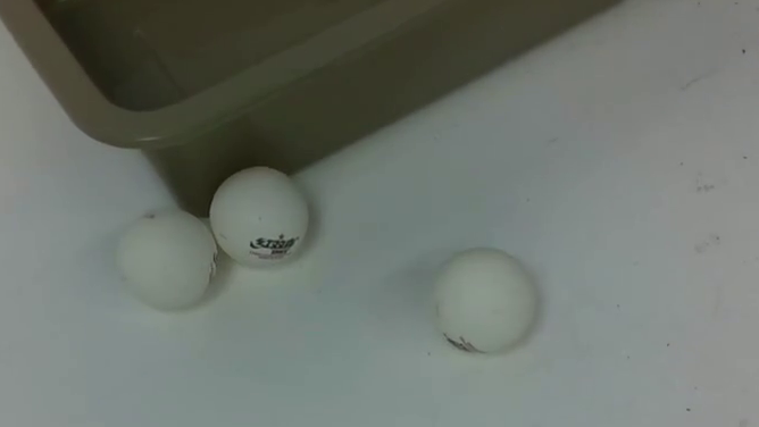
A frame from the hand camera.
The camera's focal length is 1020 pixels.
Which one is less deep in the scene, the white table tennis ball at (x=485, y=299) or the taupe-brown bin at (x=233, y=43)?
the white table tennis ball
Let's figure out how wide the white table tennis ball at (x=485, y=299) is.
3.7 centimeters
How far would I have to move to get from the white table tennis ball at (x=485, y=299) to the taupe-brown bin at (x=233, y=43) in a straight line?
20.5 centimeters
